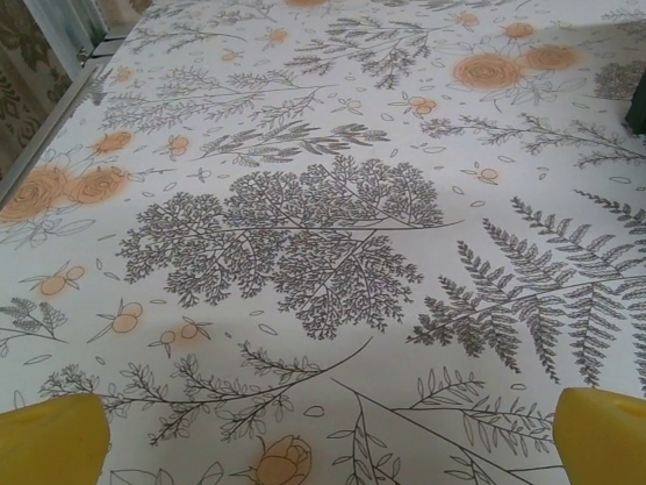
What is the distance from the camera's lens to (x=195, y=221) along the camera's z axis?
0.23 m

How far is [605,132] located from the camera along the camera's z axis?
0.766ft

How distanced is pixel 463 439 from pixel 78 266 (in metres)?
0.19

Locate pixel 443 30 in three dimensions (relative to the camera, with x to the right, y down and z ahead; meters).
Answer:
(0.084, -0.149, 0.318)

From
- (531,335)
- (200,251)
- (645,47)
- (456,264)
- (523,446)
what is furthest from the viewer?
(645,47)

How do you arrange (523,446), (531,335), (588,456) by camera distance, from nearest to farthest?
1. (588,456)
2. (523,446)
3. (531,335)

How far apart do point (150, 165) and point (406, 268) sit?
160mm

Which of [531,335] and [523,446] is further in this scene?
[531,335]

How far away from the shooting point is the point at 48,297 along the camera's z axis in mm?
208

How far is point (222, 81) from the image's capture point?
12.18 inches

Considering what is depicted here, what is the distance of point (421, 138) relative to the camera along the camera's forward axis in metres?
0.25

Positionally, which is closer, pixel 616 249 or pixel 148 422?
pixel 148 422

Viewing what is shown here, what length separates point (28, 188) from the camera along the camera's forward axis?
0.26 metres

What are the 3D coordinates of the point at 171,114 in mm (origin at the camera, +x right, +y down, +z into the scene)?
(-98, -83, 292)

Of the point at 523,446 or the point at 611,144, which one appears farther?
the point at 611,144

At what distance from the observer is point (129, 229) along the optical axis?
22.9 cm

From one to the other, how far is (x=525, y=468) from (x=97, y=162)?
265mm

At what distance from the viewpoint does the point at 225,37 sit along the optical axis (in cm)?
35.0

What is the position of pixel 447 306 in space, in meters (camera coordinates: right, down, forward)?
(0.050, 0.025, 0.180)

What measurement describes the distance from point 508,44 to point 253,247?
0.22 metres

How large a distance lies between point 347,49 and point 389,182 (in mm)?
138

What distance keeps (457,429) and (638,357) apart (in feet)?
0.23

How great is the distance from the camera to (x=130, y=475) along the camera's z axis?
153mm
